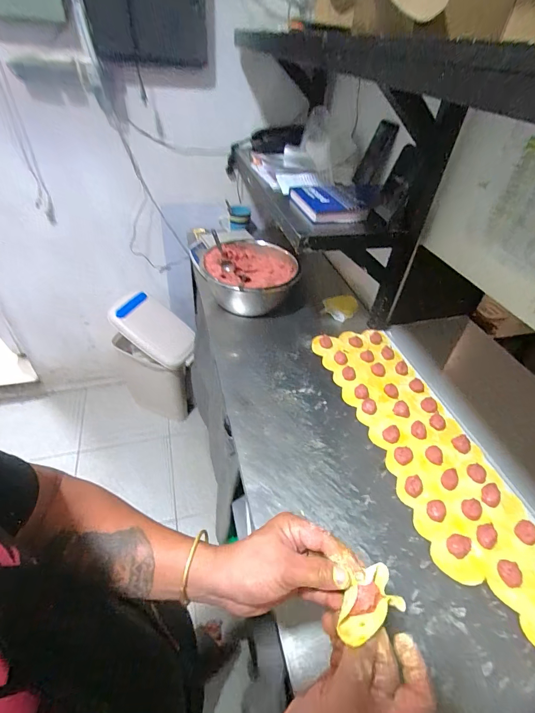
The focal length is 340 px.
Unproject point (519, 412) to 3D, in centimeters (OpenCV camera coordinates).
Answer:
(71.7, 15.8, 96.4)

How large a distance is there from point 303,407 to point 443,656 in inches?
17.57

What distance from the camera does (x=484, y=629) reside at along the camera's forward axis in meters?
0.489

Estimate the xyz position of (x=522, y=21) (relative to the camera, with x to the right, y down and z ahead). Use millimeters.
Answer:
(288, -378, 382)

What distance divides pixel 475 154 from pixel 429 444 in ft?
1.902

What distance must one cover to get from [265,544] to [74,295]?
4.678 ft

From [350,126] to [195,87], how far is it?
1.629 feet

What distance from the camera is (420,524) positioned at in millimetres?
589

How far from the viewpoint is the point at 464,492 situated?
0.641m

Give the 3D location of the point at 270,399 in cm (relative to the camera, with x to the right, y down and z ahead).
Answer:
(0.8, 9.8, 76.7)

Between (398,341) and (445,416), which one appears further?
(398,341)

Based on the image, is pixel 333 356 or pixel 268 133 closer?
pixel 333 356

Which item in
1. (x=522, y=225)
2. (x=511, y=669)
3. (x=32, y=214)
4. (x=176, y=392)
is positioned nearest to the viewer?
(x=511, y=669)

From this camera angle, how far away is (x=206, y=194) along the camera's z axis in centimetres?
128.1

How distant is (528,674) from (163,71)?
1.524 m

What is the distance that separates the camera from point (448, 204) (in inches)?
30.14

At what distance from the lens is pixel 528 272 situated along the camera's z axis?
59.6 centimetres

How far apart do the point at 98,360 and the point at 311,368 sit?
1163 mm

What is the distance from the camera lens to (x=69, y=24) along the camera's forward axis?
2.895 ft

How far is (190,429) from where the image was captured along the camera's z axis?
5.311 feet

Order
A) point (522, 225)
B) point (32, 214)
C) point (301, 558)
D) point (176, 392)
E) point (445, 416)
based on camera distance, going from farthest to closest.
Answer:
point (176, 392)
point (32, 214)
point (445, 416)
point (522, 225)
point (301, 558)

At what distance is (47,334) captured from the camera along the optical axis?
150.6cm

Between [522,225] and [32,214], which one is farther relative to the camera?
[32,214]
